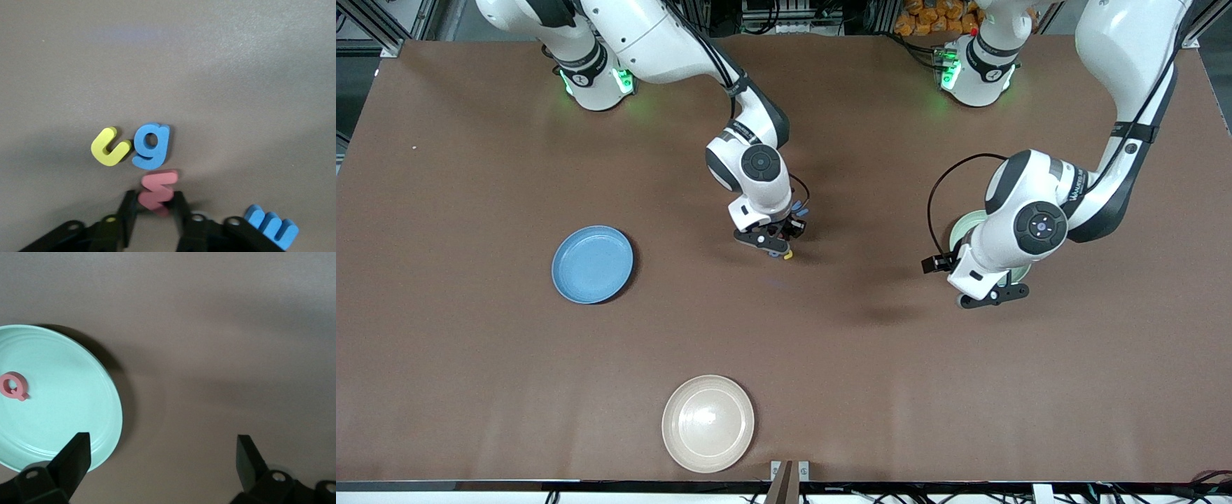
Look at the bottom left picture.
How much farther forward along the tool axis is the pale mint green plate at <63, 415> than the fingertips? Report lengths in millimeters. 143 mm.
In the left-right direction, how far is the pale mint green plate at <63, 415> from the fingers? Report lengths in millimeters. Left: 136 mm.
